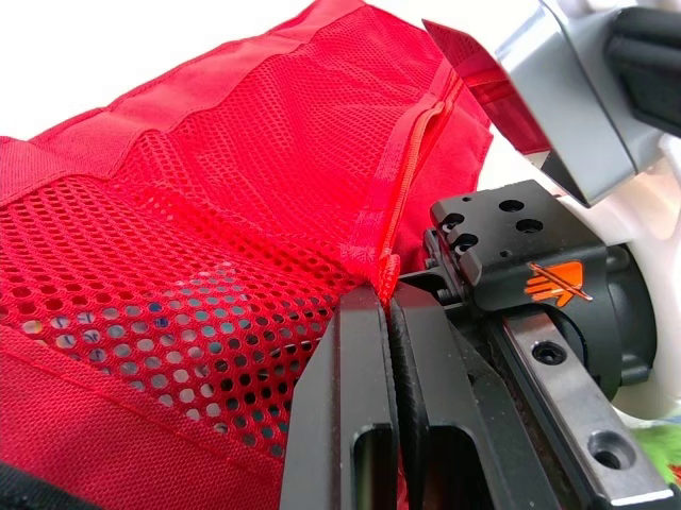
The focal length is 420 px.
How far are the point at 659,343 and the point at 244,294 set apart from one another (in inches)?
4.04

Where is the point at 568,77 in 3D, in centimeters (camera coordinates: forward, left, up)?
(6.5, -3.6, 2.8)

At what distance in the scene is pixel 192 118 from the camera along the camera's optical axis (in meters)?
0.16

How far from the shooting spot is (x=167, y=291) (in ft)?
0.33

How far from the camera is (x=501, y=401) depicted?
62 millimetres

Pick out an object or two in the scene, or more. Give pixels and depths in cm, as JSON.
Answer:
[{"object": "pouch", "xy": [214, 159], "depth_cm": 14.4}]

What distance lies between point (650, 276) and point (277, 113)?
13.5 centimetres

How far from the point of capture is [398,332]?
0.247ft

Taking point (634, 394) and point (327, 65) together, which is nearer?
point (634, 394)

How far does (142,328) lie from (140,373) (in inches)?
0.42

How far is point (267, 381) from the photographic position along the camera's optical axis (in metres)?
0.10

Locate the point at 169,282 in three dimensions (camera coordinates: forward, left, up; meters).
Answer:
(0.104, 0.043, -0.007)

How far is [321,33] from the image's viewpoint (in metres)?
0.23

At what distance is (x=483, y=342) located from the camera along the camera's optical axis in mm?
107

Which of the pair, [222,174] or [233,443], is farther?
[222,174]

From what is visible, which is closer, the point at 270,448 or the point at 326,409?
the point at 326,409

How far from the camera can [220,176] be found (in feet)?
0.46

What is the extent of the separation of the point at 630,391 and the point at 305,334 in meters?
0.09
